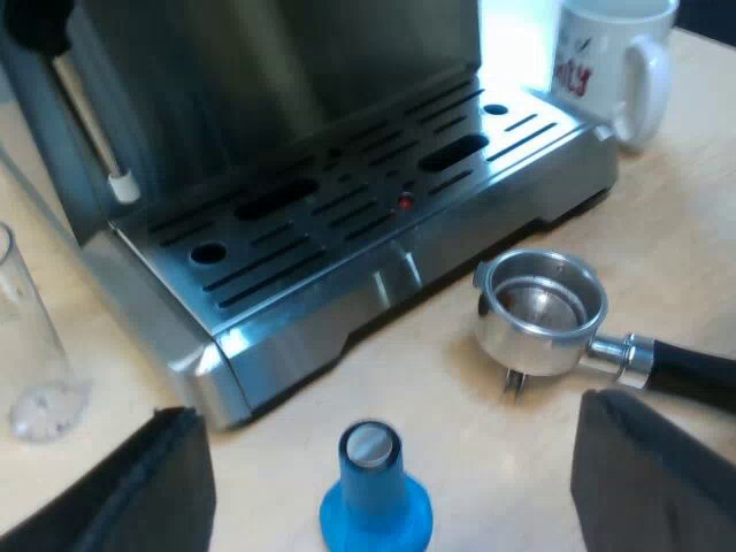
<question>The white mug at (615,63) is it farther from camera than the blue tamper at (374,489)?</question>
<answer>yes</answer>
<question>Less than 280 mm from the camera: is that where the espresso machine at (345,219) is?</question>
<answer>no</answer>
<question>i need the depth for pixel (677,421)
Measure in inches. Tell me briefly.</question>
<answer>Looking through the camera, pixel (677,421) is about 14.0 in away.</answer>
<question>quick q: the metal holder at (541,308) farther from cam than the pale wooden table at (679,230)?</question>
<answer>no</answer>
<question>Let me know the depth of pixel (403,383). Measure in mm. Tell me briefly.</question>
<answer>The range from the camera to pixel (403,383) is 378 mm.</answer>
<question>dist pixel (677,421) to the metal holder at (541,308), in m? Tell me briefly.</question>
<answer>Measured in 3D, the distance from pixel (677,421) to the metal holder at (541,308) is 0.089 m.</answer>
